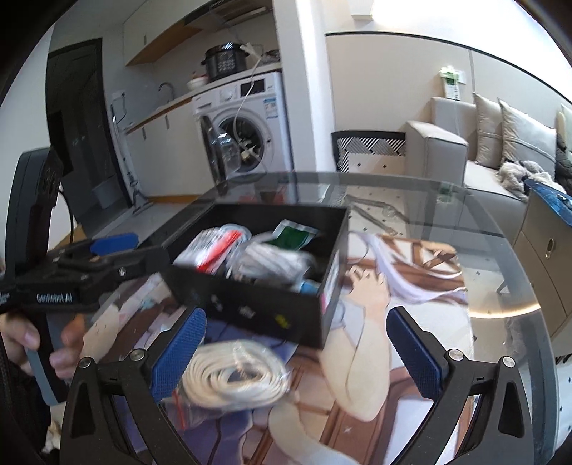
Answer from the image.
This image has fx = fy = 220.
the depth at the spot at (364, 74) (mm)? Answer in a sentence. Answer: The spot at (364, 74) sits 1084 millimeters from the camera.
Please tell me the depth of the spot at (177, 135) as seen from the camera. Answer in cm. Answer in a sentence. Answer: The camera sees the spot at (177, 135) at a depth of 132.5 centimeters.
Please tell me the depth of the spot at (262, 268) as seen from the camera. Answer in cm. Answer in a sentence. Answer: Measured from the camera, the spot at (262, 268) is 16.4 centimeters away.
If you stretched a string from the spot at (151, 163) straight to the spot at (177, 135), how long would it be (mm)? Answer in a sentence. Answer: Between the spot at (151, 163) and the spot at (177, 135), the distance is 533 millimeters.
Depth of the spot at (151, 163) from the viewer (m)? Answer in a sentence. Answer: The depth of the spot at (151, 163) is 1.599 meters.
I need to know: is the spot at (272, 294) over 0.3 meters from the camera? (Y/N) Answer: N
